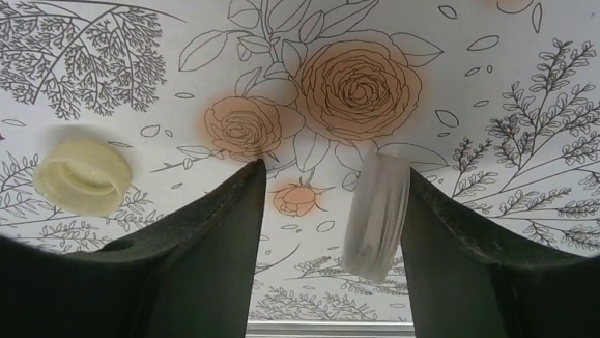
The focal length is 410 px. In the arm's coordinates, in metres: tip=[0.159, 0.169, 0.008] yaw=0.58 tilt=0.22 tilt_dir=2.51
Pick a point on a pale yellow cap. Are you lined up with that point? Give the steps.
Pale yellow cap: pixel (84, 177)
Going straight down, the gripper lands at: (329, 170)
Error right in the image ≈ -0.095 m
Error up in the image ≈ -0.007 m
Image right, in the arm's axes = (cos(yaw), sin(yaw)) = (cos(0.58), sin(0.58)) = (0.836, 0.548)
Image up, in the arm's axes = (-sin(yaw), cos(yaw)) = (-0.548, 0.836)
Move = error right * image right + error up * image up = -0.095 * (0.836, 0.548) + (-0.007) * (-0.548, 0.836) = (-0.076, -0.058) m
Target = tip + move = (0.159, 0.169) + (-0.076, -0.058) = (0.083, 0.111) m
Length of the move = sqrt((-0.076)^2 + (-0.058)^2) = 0.096 m
Lined up (within 0.02 m)? 0.096 >= 0.02, so no
